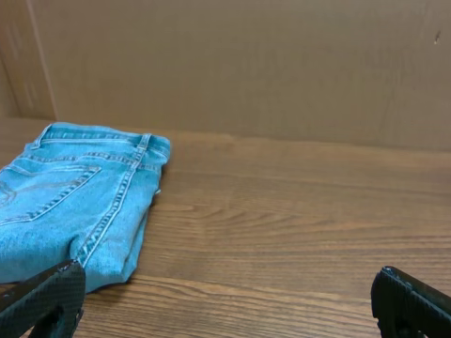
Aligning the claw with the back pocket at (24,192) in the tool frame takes 8.8 inches to the left and 3.7 inches down.
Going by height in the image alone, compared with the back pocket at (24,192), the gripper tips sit lower.
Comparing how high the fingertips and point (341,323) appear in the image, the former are higher.
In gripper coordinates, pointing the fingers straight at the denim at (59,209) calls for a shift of 6.8 inches to the left and 3.9 inches down.
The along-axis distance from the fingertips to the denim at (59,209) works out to 7.4 inches.
